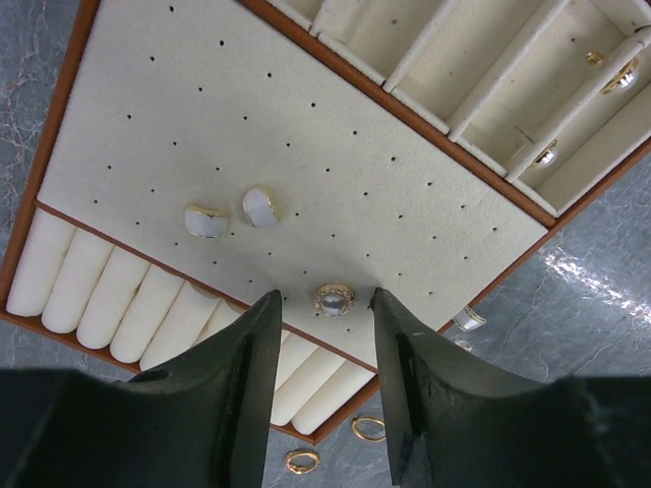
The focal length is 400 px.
What is the distance between the camera and the spot at (326, 144), in millimeters?
Answer:
122 mm
distance from camera to the spot at (3, 204), in millimeters?
Answer:
157 mm
How far away does the spot at (451, 25) sit from the point where this was shot, in millimeters?
Answer:
122 mm
does the camera sit more than 80 mm from the spot at (4, 331)
Answer:
Yep
Under 200 mm from the camera, the spot at (35, 93)?
Answer:
Yep
